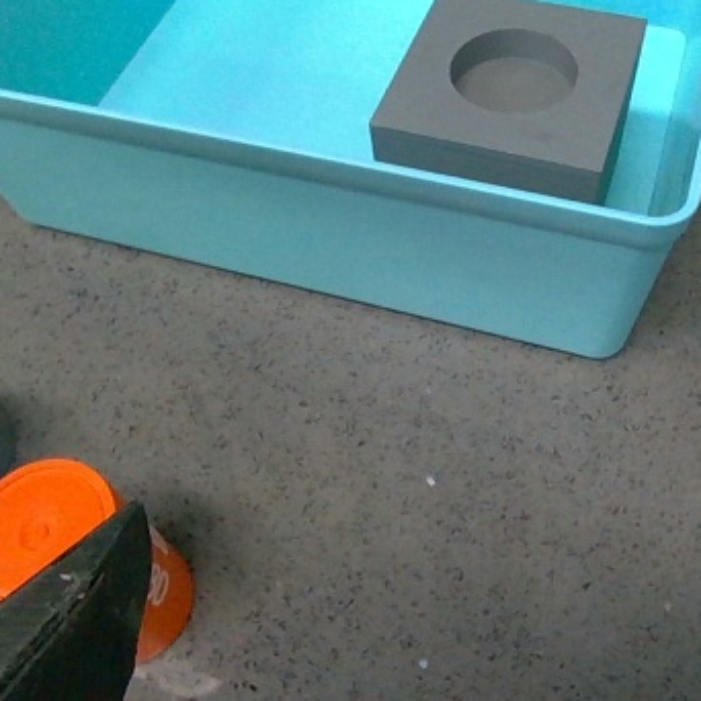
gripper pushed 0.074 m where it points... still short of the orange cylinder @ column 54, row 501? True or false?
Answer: true
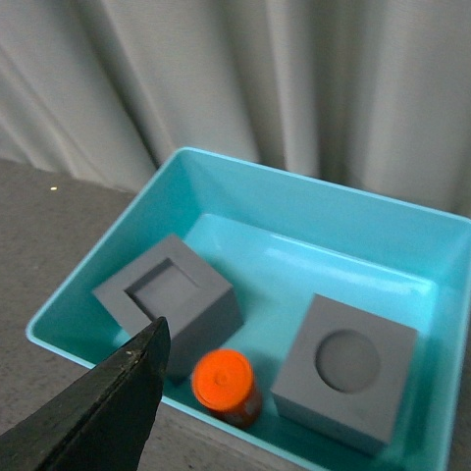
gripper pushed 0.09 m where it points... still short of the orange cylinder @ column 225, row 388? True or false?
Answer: true
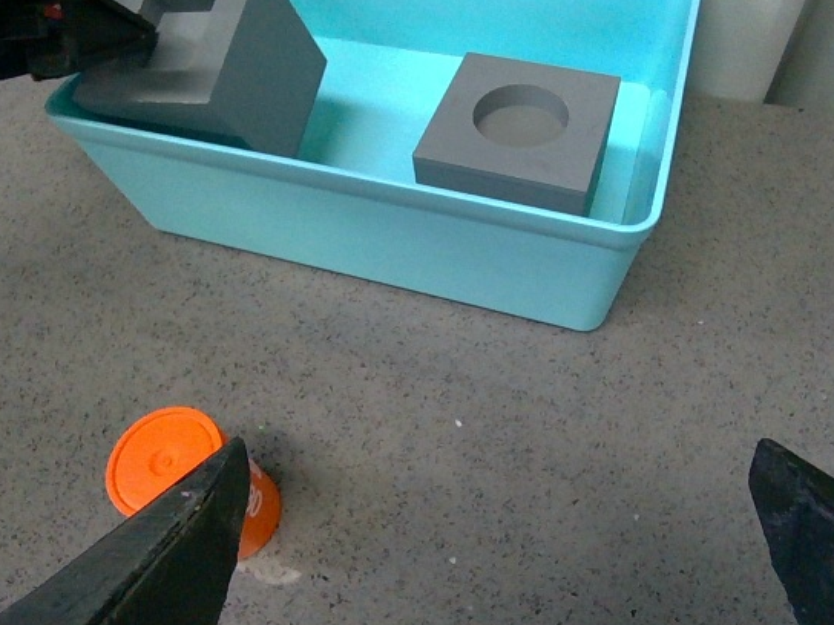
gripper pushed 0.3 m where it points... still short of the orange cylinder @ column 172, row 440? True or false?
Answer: false
